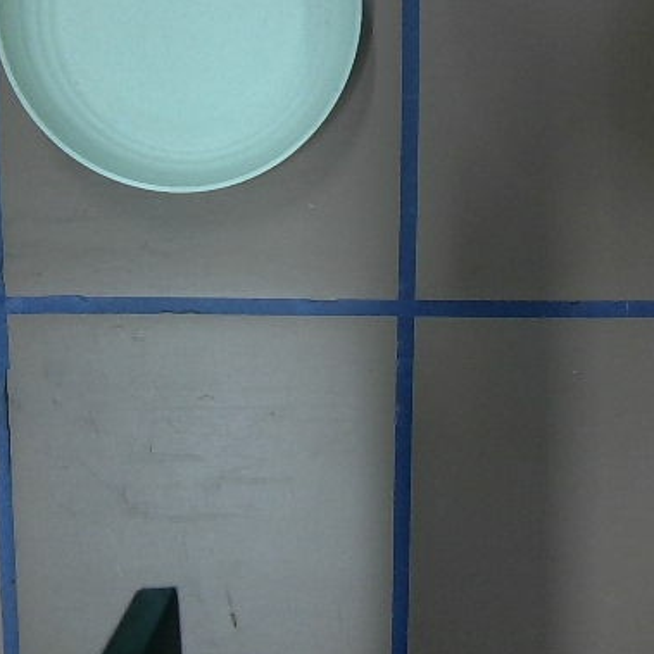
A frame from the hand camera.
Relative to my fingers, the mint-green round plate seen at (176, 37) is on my left.
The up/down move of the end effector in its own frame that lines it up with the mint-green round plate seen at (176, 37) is 7.2 inches up.
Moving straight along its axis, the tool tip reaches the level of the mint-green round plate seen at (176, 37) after 12.2 inches.
